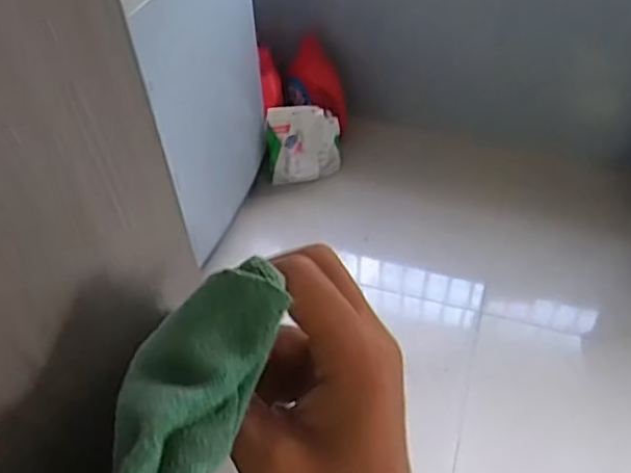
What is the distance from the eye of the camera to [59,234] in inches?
8.42

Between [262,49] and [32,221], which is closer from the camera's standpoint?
[32,221]

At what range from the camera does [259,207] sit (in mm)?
2219

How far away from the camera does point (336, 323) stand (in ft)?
0.780

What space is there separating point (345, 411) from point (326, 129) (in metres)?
1.629

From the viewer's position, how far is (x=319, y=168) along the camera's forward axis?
1.881m

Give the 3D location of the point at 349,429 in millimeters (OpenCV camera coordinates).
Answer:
(12, 65, 224)

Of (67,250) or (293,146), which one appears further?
(293,146)

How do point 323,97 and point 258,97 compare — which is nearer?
point 258,97

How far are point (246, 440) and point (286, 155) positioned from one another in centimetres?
163.9

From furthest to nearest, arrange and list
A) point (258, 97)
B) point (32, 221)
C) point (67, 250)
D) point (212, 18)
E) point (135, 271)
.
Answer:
point (258, 97) > point (212, 18) > point (135, 271) > point (67, 250) > point (32, 221)

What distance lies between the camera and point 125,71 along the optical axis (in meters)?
0.230

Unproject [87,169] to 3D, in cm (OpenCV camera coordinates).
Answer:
(-7.1, -2.1, 21.9)

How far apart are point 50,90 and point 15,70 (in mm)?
15

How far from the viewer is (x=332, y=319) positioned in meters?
0.238

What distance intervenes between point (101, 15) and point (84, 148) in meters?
0.041

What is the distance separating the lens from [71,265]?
225 millimetres

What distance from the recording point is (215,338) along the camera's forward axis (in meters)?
0.218

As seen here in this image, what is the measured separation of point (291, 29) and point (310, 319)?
1.723 metres

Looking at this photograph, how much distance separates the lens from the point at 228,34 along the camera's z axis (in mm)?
1500

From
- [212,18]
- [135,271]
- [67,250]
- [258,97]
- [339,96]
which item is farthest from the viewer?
[339,96]

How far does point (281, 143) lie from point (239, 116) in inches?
7.36

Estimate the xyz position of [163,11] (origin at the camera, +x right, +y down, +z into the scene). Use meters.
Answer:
(-0.301, -0.453, 1.360)
